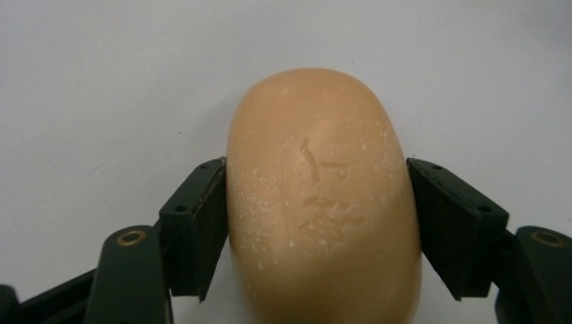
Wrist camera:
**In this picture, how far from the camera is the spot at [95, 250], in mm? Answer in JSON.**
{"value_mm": 118}

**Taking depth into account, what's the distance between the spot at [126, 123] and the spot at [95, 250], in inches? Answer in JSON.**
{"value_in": 2.3}

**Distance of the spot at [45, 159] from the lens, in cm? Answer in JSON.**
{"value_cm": 13.1}

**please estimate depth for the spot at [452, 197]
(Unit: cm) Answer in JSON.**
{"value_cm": 7.3}

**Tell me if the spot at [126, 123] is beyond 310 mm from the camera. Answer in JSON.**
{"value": false}

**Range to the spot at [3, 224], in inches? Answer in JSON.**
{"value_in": 4.8}

